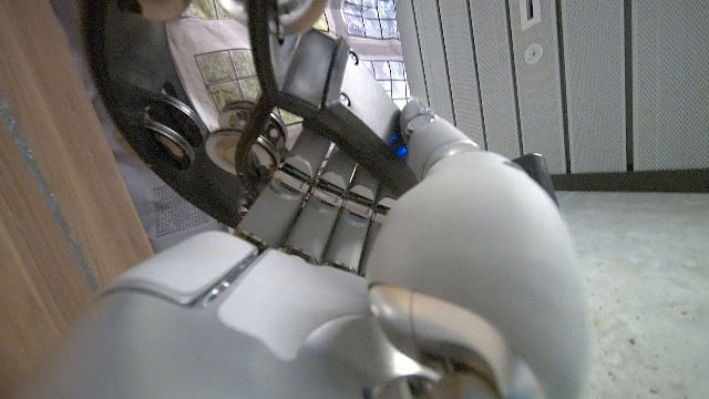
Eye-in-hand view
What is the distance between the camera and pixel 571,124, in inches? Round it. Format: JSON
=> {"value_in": 42}
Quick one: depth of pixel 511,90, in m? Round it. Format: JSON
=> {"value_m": 1.25}
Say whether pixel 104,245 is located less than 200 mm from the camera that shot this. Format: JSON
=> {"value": false}
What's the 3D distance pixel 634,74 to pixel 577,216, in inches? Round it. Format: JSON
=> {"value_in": 19}
